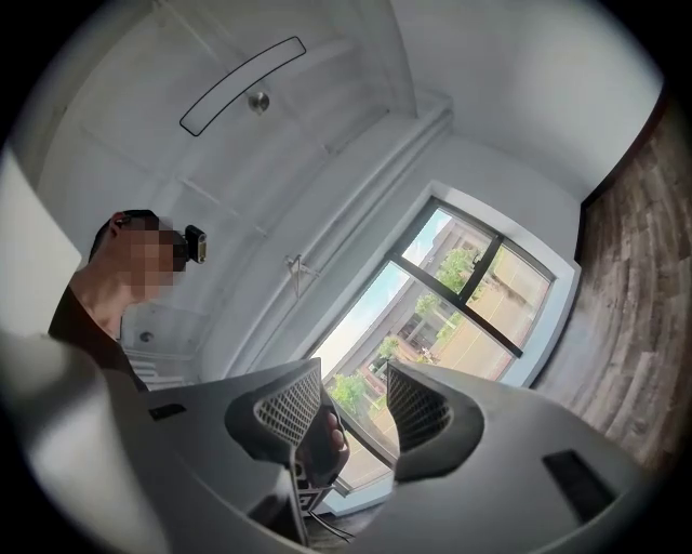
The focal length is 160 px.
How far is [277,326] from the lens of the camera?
52.50 inches

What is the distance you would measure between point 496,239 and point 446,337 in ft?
3.54

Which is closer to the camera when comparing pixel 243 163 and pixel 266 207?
pixel 243 163

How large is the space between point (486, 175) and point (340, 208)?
4.874ft

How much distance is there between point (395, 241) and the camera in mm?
1566

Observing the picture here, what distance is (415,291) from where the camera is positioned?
149.9cm

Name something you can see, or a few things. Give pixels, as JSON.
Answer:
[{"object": "window", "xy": [464, 292]}]

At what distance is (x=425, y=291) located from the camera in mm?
1473

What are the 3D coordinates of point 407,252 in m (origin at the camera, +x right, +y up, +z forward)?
(0.591, 0.295, 1.596)

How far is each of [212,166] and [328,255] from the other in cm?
147.4

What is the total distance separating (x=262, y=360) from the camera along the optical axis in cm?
152.5

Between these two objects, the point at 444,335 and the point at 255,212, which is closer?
the point at 444,335

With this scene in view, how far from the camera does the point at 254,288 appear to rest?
5.523ft

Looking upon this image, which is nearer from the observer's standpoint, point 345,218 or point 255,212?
point 345,218

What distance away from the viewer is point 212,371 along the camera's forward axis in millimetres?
1711

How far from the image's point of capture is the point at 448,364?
1.28 meters

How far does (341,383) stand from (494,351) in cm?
154.7

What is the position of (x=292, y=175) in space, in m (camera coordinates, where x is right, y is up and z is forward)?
(-0.669, 1.260, 1.694)
